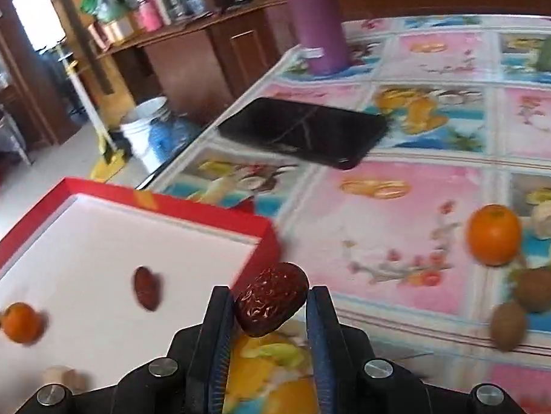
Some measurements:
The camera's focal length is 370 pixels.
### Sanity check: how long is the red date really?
0.028 m

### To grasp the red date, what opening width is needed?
0.018 m

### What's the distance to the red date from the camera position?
0.118 m

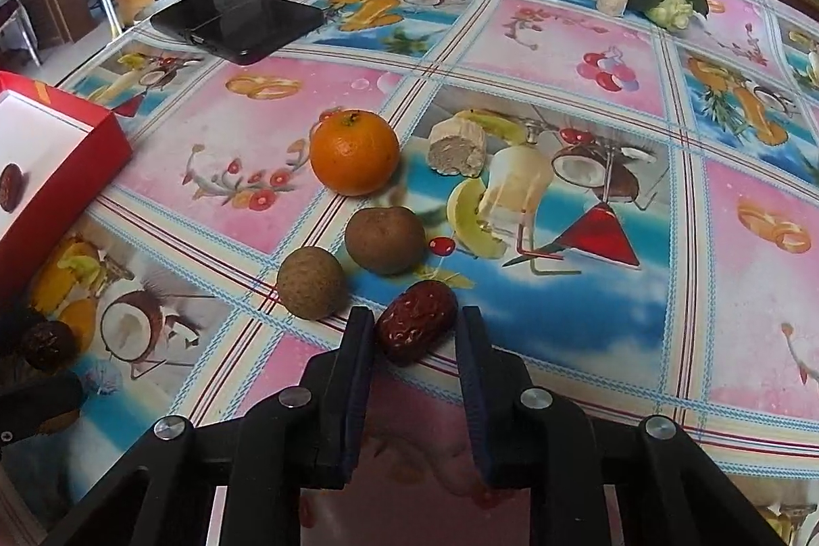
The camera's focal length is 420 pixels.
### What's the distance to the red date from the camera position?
0.118 m

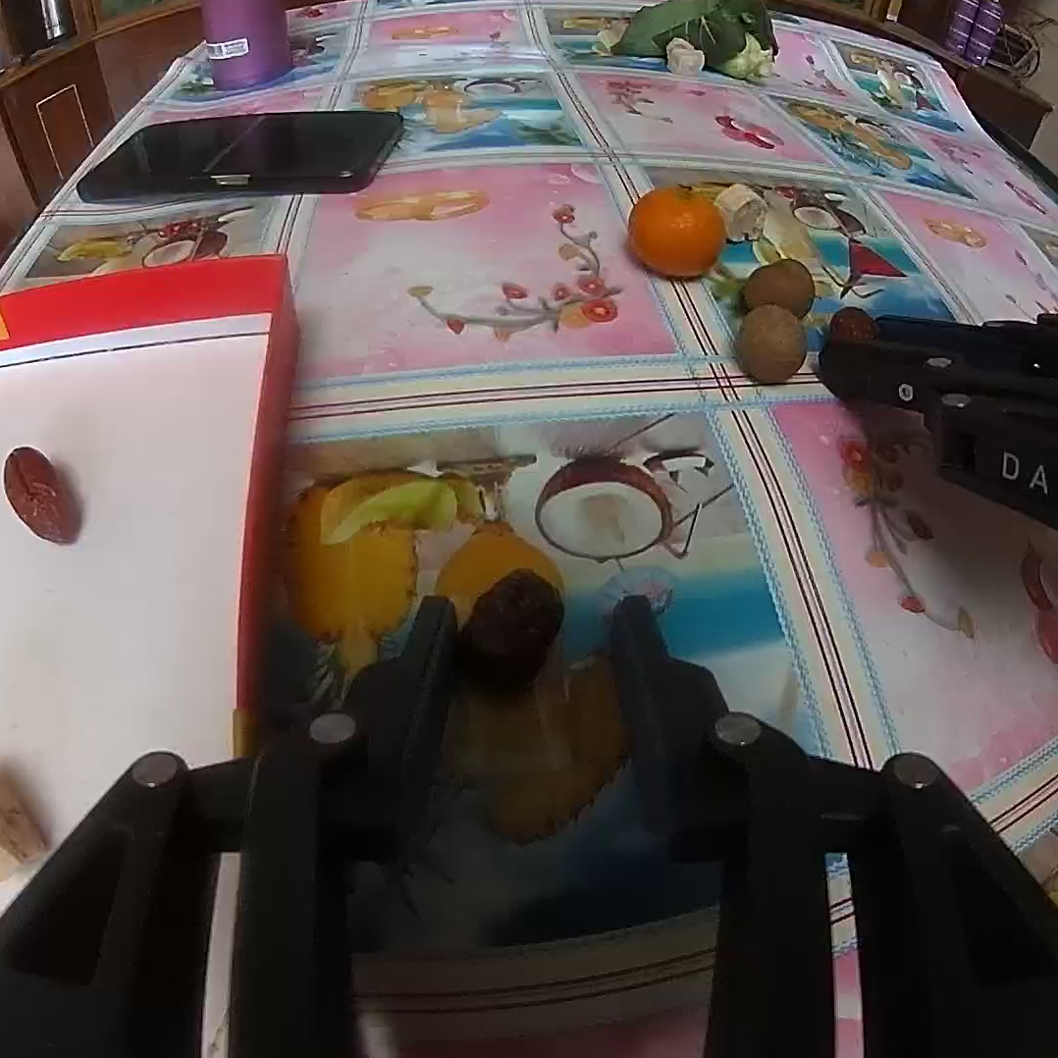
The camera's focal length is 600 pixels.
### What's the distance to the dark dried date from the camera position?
0.115 m

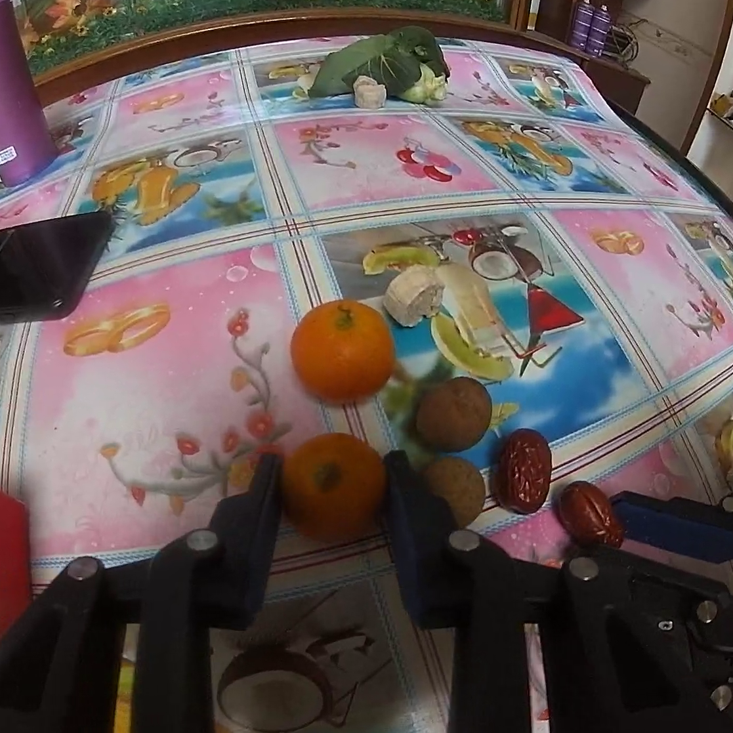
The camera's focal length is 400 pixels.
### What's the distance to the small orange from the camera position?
0.101 m

